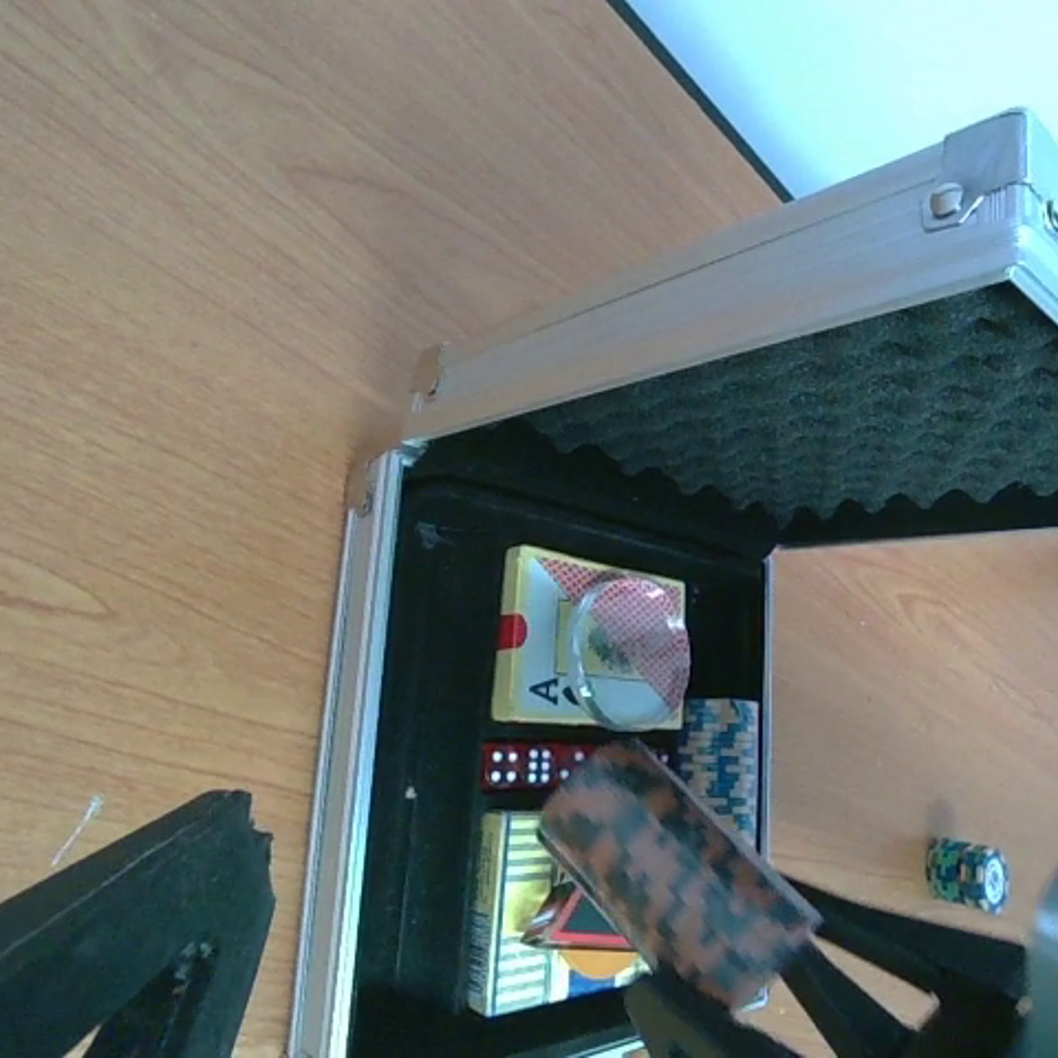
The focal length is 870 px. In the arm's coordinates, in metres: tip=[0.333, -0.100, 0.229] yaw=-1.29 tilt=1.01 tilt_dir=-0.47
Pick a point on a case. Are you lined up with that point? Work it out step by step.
Case: at (933, 347)
Where the gripper would land, going straight down: (98, 778)
Offset right in the picture ≈ 0.117 m
Offset up in the picture ≈ 0.108 m
Picture right, in the arm's axes = (cos(yaw), sin(yaw)) = (cos(-1.29), sin(-1.29)) = (0.277, -0.961)
Picture up, in the arm's axes = (-sin(yaw), cos(yaw)) = (0.961, 0.277)
Move = offset right · picture right + offset up · picture up = 0.117 · (0.277, -0.961) + 0.108 · (0.961, 0.277) = (0.136, -0.083) m
Goal = tip + move = (0.333, -0.100) + (0.136, -0.083) = (0.469, -0.183) m
Length of the move = √(0.136² + (-0.083)²) = 0.159 m
Lined up (within 0.02 m)? 0.159 ≥ 0.02, so no
